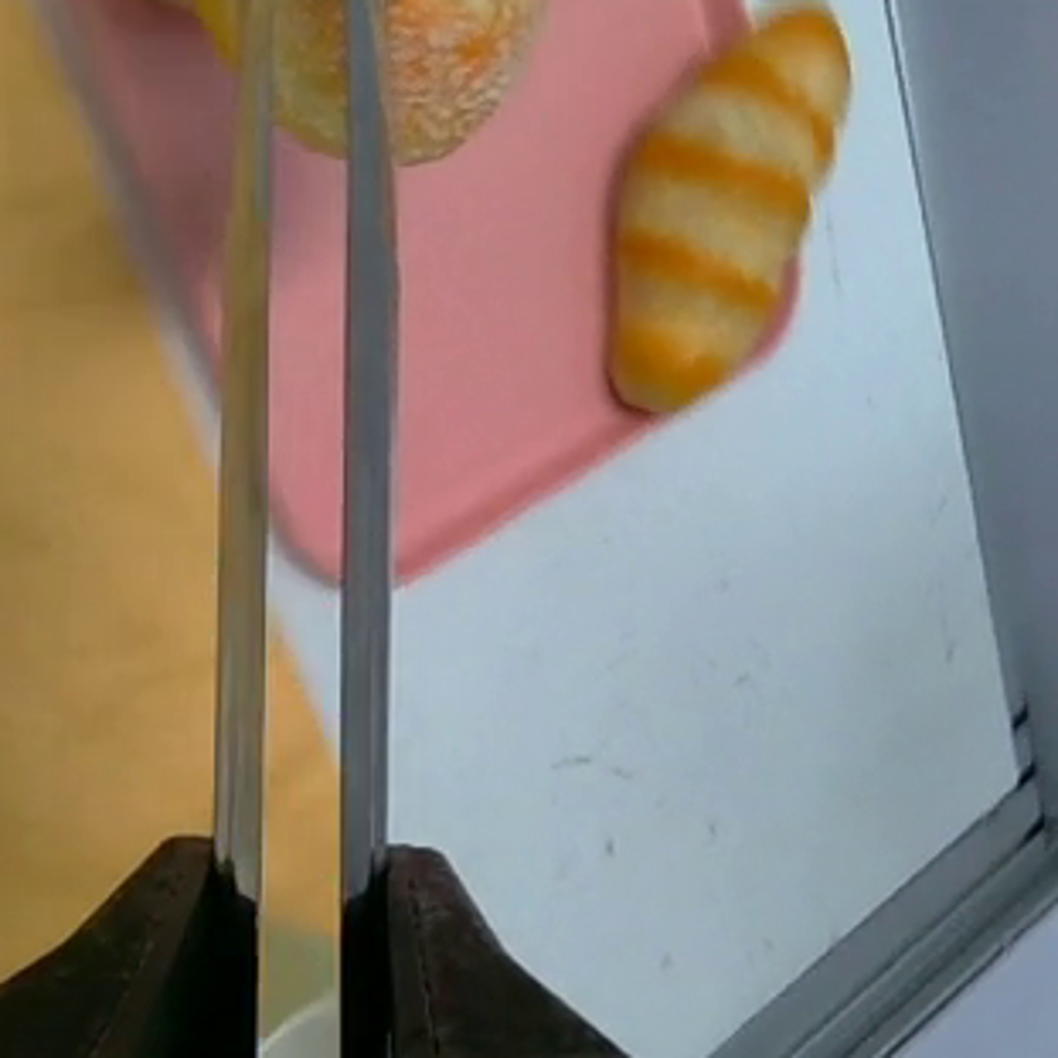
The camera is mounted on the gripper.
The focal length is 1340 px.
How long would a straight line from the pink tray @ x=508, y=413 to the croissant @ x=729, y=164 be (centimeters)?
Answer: 9.6 centimeters
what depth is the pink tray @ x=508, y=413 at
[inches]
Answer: 16.0 inches
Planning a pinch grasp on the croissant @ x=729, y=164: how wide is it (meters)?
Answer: 0.059 meters
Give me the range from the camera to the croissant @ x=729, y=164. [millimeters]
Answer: 391 millimeters
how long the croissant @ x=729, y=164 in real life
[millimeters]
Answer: 127 millimeters
